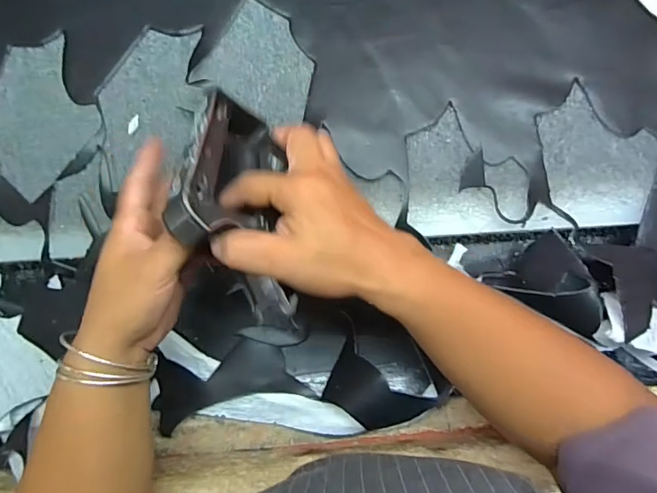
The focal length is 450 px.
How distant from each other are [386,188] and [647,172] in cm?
23.0

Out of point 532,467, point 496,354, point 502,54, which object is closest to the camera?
point 496,354

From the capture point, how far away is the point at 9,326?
43.4 cm

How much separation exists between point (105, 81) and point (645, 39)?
1.617ft

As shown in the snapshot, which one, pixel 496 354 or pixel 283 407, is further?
pixel 283 407

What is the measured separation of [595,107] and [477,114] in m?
0.106

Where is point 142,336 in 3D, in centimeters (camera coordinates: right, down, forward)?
(-12.7, 6.1, 31.1)

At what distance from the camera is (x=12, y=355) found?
42.4 cm

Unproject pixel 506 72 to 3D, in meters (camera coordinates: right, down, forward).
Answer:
(0.159, -0.156, 0.407)

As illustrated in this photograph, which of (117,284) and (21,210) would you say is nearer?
(117,284)

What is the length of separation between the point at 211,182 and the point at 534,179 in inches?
11.03

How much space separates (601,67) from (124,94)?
43.4 cm

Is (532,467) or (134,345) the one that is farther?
(532,467)

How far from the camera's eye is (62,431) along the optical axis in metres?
0.302

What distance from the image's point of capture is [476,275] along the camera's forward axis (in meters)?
0.428

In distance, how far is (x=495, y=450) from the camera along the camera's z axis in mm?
388

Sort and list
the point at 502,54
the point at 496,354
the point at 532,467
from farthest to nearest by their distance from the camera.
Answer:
the point at 502,54
the point at 532,467
the point at 496,354

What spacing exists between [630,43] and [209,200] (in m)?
0.394

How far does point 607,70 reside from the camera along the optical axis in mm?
408

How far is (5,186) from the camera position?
41.7 centimetres

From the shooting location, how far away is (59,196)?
0.414m

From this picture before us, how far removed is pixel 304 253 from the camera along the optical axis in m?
0.271

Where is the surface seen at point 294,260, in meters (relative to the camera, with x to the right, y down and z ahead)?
(-0.020, 0.008, 0.269)
